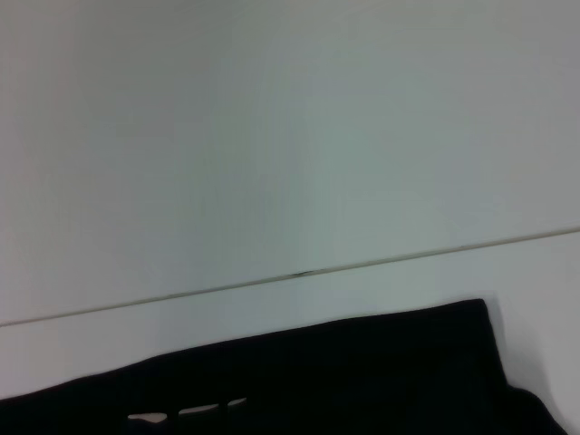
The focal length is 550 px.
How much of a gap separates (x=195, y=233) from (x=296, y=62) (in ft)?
0.628

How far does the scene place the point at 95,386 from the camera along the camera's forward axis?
1.379 ft

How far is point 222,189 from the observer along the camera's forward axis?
47.7 centimetres

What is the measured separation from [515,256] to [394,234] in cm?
8.0

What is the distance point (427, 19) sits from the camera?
0.479 meters

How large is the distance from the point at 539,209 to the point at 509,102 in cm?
9.3

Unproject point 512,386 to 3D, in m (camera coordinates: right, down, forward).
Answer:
(0.122, 0.095, 0.313)

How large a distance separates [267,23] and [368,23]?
0.117 metres

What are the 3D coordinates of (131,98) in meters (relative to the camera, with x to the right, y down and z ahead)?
(-0.180, -0.132, 0.605)

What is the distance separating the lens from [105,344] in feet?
1.455

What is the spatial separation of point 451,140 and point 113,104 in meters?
0.386

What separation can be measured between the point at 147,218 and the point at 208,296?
4.58 inches

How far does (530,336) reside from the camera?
0.318 metres

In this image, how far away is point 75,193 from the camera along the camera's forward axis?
562 mm

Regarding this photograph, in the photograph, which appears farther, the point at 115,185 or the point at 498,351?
the point at 115,185

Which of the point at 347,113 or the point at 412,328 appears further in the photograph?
the point at 347,113

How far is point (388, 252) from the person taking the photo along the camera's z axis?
38.0cm

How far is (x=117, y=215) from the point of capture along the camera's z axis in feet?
1.698

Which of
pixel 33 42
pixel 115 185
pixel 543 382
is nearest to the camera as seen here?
pixel 543 382

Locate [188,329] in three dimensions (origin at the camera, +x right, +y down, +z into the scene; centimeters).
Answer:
(-8.2, 8.4, 41.7)

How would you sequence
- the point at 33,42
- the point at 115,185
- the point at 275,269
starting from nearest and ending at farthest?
the point at 275,269 < the point at 115,185 < the point at 33,42

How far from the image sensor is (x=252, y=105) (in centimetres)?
51.7

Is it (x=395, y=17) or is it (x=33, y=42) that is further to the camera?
(x=33, y=42)
